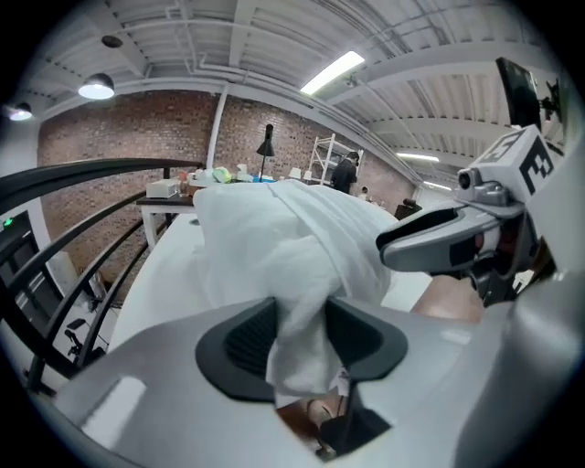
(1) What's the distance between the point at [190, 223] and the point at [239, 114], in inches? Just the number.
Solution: 113.2
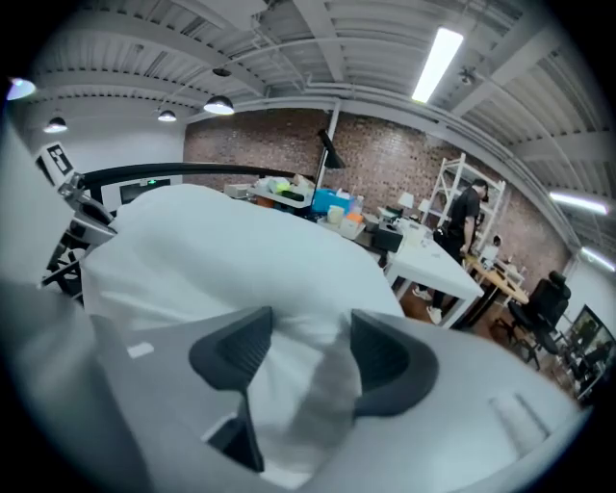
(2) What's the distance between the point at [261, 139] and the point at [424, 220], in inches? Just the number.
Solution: 152.3
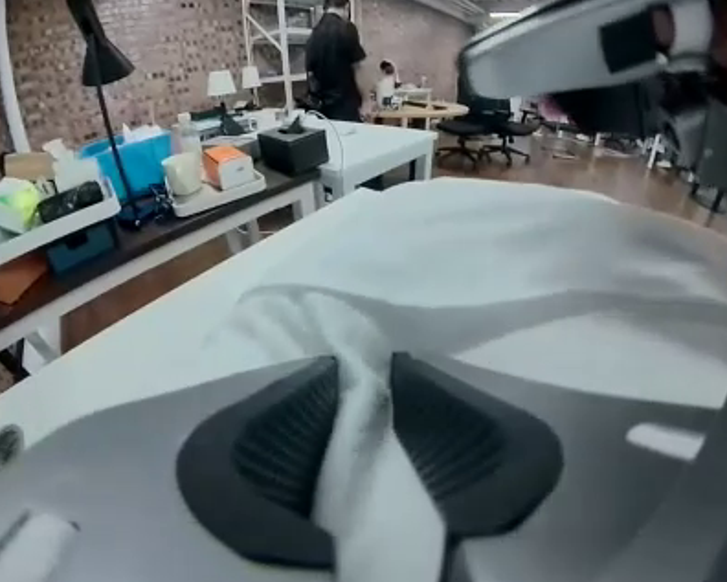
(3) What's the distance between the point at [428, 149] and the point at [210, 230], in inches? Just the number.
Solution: 35.0
